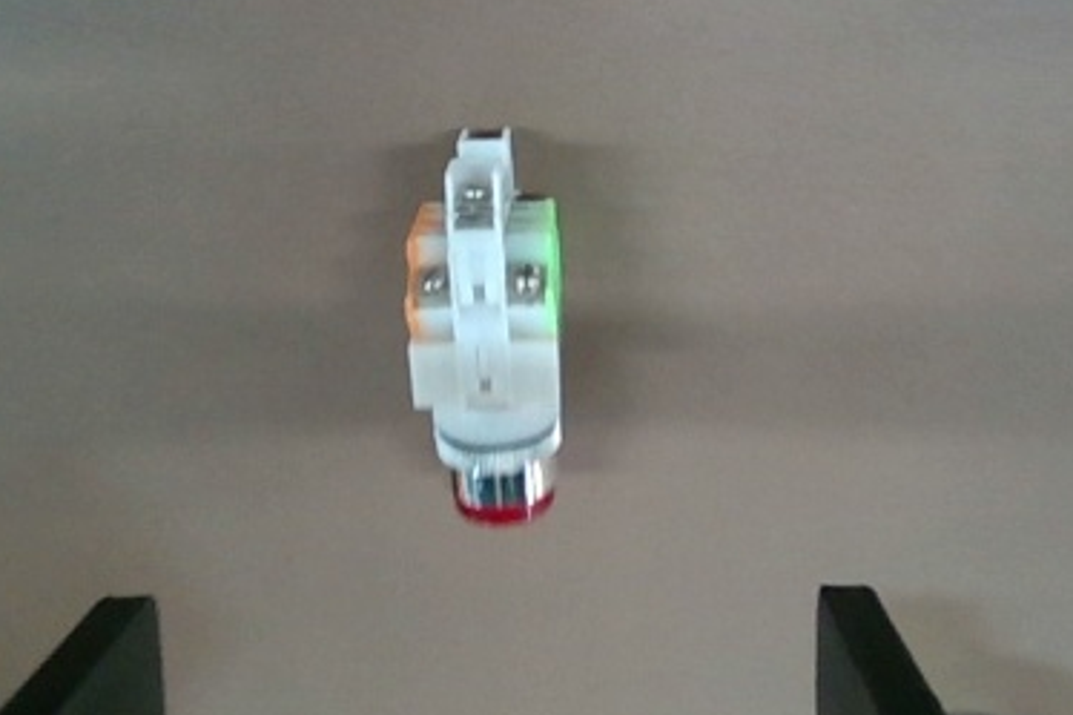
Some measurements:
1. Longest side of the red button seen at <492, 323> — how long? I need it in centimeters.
8.4 centimeters
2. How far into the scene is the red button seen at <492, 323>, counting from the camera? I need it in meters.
0.221 meters
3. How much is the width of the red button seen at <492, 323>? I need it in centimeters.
3.0 centimeters
